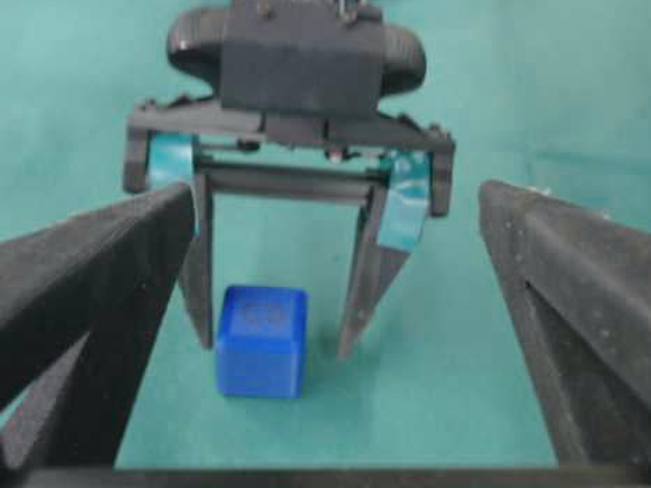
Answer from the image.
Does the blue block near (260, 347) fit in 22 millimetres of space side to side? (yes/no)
no
